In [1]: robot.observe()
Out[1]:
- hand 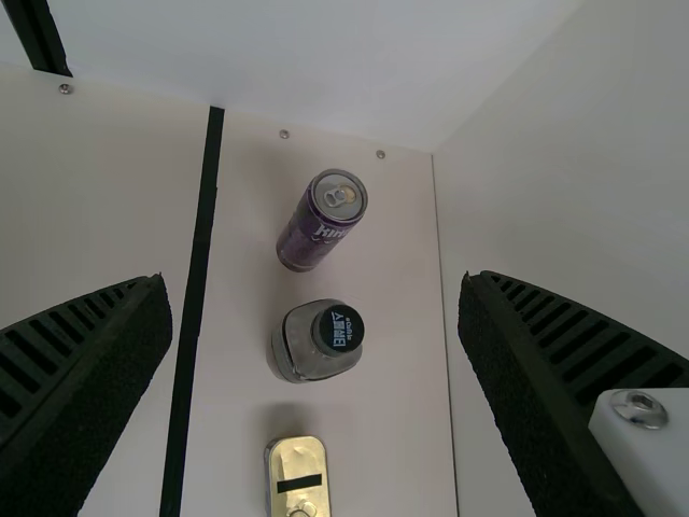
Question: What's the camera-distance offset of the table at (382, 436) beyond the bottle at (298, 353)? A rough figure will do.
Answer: The difference in camera distance, the table at (382, 436) minus the bottle at (298, 353), is 128 mm.

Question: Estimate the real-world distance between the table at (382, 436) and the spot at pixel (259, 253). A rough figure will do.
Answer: Going straight from the table at (382, 436) to the spot at pixel (259, 253) covers 253 mm.

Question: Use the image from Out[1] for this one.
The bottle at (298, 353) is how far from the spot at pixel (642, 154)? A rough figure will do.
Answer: A string stretched from the spot at pixel (642, 154) to the bottle at (298, 353) would measure 315 mm.

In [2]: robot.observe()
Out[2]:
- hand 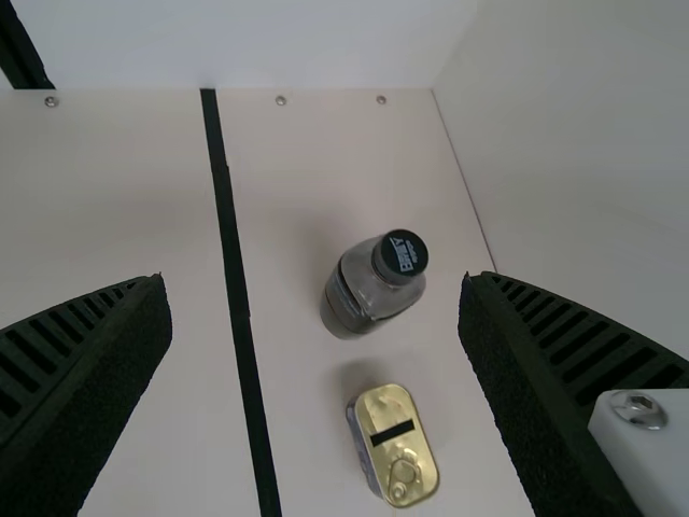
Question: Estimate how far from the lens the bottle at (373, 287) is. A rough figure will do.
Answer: Judging by eye, the bottle at (373, 287) is 326 mm from the camera.

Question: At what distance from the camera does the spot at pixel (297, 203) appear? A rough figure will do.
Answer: The estimated depth of the spot at pixel (297, 203) from the camera is 491 mm.

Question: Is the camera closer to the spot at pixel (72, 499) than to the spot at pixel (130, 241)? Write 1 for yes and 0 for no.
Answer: 1

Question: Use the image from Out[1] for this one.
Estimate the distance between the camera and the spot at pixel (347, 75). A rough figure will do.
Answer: The spot at pixel (347, 75) lies at roughly 495 mm from the camera.

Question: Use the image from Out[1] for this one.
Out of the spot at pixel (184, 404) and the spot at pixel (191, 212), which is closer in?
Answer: When the spot at pixel (184, 404) and the spot at pixel (191, 212) are compared by distance to the camera, the closer is the spot at pixel (184, 404).

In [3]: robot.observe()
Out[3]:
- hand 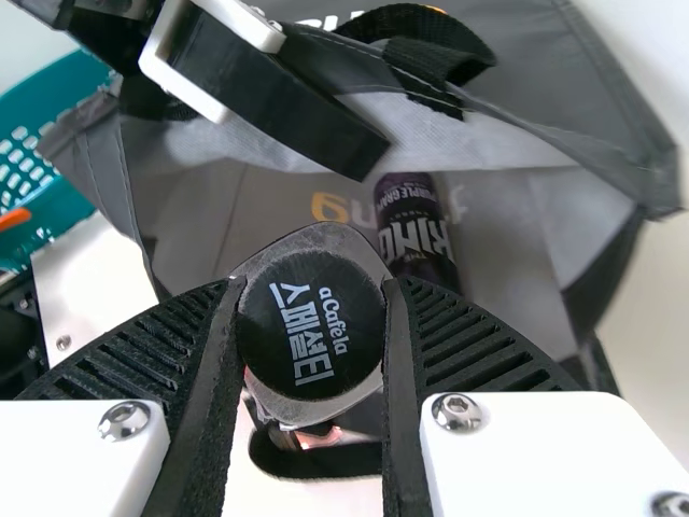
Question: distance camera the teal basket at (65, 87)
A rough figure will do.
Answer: The teal basket at (65, 87) lies at roughly 601 mm from the camera.

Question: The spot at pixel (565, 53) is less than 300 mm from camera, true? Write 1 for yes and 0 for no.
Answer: 1

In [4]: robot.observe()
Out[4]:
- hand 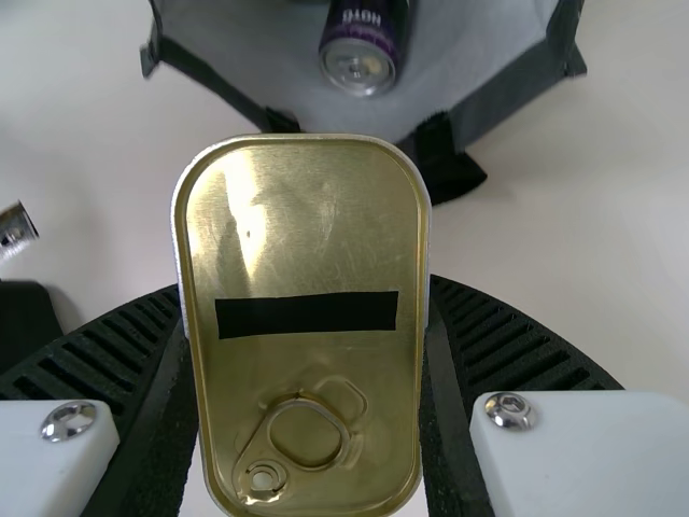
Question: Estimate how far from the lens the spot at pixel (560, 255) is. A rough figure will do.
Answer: Seen from the camera, the spot at pixel (560, 255) lies at a depth of 274 mm.

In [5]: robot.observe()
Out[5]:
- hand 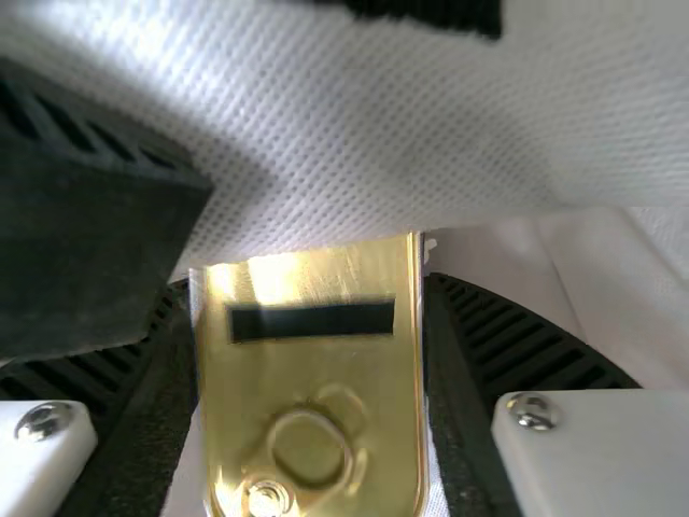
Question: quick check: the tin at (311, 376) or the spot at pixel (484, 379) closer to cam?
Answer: When the tin at (311, 376) and the spot at pixel (484, 379) are compared by distance to the camera, the closer is the spot at pixel (484, 379).

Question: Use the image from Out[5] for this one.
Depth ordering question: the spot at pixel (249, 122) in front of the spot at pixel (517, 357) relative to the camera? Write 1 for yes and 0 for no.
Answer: 1

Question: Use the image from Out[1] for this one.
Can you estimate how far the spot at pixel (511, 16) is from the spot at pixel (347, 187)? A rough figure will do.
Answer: In the real scene, the spot at pixel (347, 187) and the spot at pixel (511, 16) are separated by 243 mm, point to point.

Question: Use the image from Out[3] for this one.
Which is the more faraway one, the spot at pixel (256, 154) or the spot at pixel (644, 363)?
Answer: Of the spot at pixel (256, 154) and the spot at pixel (644, 363), the one farther from the camera is the spot at pixel (644, 363).

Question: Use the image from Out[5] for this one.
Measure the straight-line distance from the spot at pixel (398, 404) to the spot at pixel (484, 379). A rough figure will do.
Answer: The direct distance between the spot at pixel (398, 404) and the spot at pixel (484, 379) works out to 27 mm.

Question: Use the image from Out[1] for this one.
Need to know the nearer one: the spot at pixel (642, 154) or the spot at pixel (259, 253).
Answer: Of the spot at pixel (642, 154) and the spot at pixel (259, 253), nearest the camera position is the spot at pixel (642, 154).

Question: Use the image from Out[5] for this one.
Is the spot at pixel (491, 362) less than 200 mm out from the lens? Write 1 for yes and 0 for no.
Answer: 1

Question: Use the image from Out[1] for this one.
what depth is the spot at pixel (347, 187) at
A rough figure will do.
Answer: The scene depth at the spot at pixel (347, 187) is 390 mm.

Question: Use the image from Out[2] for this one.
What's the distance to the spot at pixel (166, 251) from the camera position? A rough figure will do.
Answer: The spot at pixel (166, 251) is at a depth of 433 mm.

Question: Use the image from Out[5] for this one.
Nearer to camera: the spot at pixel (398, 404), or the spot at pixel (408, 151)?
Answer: Depth-wise, of the spot at pixel (398, 404) and the spot at pixel (408, 151), the nearer is the spot at pixel (408, 151).

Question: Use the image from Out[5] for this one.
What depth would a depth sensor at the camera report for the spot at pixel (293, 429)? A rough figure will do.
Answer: The spot at pixel (293, 429) is at a depth of 96 mm.

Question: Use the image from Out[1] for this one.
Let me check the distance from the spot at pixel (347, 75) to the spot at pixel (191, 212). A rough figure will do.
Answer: The estimated distance from the spot at pixel (191, 212) to the spot at pixel (347, 75) is 242 mm.

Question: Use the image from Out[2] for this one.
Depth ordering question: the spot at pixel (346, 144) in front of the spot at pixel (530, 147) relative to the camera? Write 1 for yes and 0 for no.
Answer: 0

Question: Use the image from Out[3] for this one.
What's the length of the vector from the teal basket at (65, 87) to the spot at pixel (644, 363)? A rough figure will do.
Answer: The teal basket at (65, 87) and the spot at pixel (644, 363) sit about 756 mm from each other.

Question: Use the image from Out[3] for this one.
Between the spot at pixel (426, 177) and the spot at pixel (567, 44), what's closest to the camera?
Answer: Of the spot at pixel (426, 177) and the spot at pixel (567, 44), nearest the camera position is the spot at pixel (567, 44).

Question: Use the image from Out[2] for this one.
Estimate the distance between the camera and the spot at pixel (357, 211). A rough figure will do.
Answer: The camera sees the spot at pixel (357, 211) at a depth of 507 mm.

